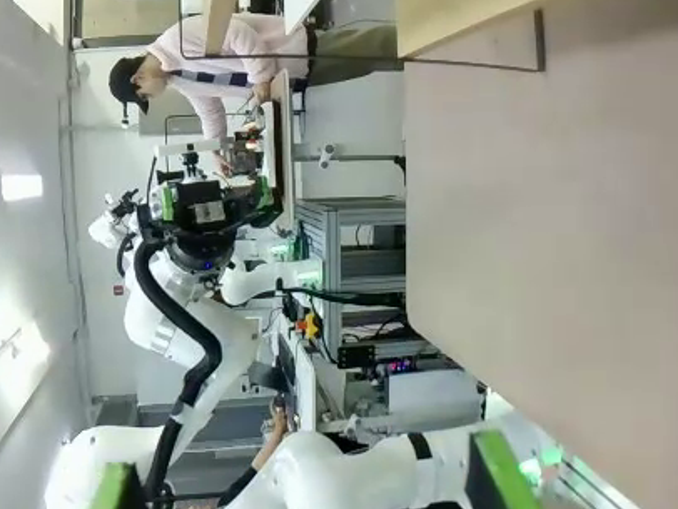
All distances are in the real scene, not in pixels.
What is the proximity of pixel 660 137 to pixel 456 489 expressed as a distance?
2.001 feet

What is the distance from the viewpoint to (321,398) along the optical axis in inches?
89.90

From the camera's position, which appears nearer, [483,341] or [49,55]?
[483,341]

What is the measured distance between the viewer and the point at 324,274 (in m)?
2.200

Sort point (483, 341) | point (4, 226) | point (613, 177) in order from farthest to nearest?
point (4, 226)
point (483, 341)
point (613, 177)

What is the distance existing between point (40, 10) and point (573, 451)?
5.348 m

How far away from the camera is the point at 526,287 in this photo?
0.648 m

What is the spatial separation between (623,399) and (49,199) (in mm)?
5139

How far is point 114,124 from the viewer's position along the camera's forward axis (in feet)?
17.839

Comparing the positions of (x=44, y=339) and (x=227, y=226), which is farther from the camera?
(x=44, y=339)

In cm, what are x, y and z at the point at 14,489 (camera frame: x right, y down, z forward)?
(-218.1, 159.9, 343.2)

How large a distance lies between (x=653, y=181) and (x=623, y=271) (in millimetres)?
87

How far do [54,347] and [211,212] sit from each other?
15.424 ft

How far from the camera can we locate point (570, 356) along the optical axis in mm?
569

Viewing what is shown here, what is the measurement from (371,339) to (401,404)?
0.950 ft

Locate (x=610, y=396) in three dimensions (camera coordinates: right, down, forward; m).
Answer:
(0.251, 0.127, 0.503)

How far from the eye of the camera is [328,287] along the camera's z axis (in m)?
2.179

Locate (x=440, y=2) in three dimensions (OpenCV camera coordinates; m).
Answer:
(0.081, -0.197, 0.439)

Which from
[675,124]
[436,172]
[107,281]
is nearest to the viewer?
[675,124]

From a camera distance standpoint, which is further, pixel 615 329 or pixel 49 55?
pixel 49 55

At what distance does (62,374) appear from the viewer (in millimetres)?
4892

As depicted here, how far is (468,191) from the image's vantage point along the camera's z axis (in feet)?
2.565

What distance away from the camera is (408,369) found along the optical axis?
228.7 centimetres
